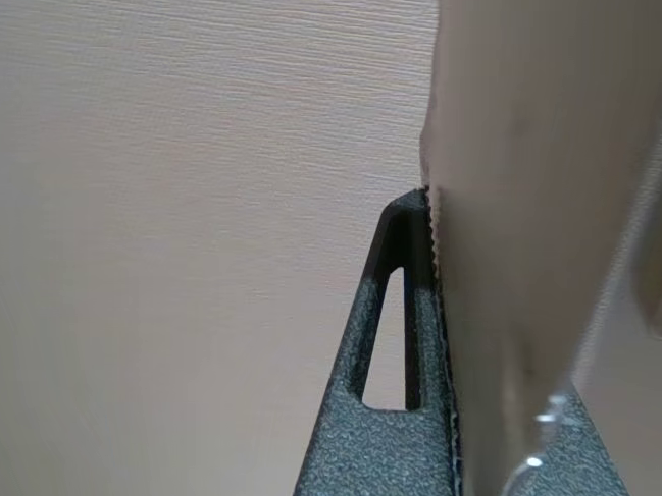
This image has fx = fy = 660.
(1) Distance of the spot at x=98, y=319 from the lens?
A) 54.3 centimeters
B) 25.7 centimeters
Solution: B
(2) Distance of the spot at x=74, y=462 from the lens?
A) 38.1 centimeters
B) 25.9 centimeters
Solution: A
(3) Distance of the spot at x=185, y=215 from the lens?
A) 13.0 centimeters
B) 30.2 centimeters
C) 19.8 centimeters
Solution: C
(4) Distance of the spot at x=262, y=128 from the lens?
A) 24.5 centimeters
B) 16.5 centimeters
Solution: B
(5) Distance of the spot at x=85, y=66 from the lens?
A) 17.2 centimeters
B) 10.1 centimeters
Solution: A
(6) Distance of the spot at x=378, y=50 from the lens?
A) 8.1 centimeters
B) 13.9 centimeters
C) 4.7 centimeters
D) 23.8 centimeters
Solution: B
